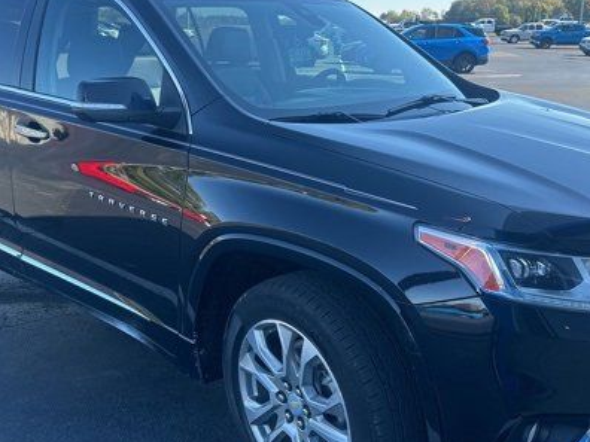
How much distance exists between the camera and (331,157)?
2.48 metres

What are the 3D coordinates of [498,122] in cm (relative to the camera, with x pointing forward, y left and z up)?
(310, -84, 41)

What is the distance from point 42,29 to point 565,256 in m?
2.68

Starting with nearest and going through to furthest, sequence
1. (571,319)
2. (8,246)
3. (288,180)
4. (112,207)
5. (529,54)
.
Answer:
1. (571,319)
2. (288,180)
3. (112,207)
4. (8,246)
5. (529,54)

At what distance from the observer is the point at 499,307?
209 centimetres

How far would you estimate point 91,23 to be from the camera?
341 cm

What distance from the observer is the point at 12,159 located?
3.62 m

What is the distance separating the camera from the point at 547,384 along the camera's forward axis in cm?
210

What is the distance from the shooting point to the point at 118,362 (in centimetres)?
398

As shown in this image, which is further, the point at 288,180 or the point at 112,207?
the point at 112,207

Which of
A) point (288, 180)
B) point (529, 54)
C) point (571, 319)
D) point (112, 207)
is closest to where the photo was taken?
point (571, 319)

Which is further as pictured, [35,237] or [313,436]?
[35,237]

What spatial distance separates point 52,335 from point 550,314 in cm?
313

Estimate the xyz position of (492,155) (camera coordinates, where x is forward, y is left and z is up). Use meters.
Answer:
(2.58, -0.68, 0.22)

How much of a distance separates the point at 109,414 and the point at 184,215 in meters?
1.20

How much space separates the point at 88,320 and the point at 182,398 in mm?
1202

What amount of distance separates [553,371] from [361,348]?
565 mm

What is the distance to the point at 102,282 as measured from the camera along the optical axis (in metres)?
3.33

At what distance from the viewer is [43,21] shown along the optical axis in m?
3.61

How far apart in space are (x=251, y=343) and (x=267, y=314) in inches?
7.8

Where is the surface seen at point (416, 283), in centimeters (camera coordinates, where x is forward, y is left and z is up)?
(219, -35, -18)

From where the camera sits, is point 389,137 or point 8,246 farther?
point 8,246

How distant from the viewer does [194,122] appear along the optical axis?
2826 mm
